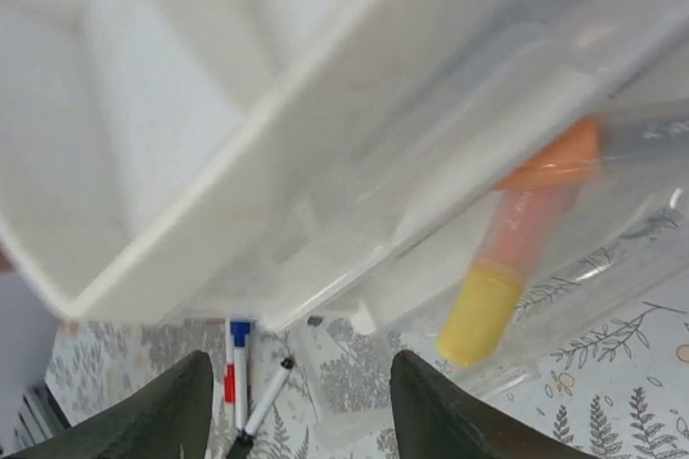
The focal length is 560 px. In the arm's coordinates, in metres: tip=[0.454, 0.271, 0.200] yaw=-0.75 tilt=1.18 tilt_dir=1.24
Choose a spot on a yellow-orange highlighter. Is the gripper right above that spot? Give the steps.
Yellow-orange highlighter: pixel (512, 255)
Going straight down, the gripper lands at: (572, 362)
Offset right in the picture ≈ 0.013 m (measured in the arm's xy plane; from this camera angle, the point appears left of the landing spot)
Offset up in the picture ≈ 0.042 m
Picture right, in the arm's axes = (cos(yaw), sin(yaw)) = (cos(-0.75), sin(-0.75)) = (0.732, -0.682)
Picture up, in the arm's axes = (-sin(yaw), cos(yaw)) = (0.682, 0.732)
Move = offset right × picture right + offset up × picture up = 0.013 × (0.732, -0.682) + 0.042 × (0.682, 0.732) = (0.038, 0.022) m
Goal = tip + move = (0.454, 0.271) + (0.038, 0.022) = (0.492, 0.293) m
Distance to move = √(0.038² + 0.022²) = 0.044 m
Lined up (within 0.02 m)? 0.044 ≥ 0.02, so no
